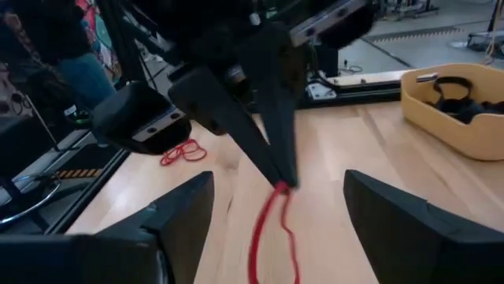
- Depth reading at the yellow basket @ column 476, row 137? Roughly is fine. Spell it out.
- thirty-four centimetres
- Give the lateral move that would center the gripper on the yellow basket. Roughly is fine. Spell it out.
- right by twenty-nine centimetres
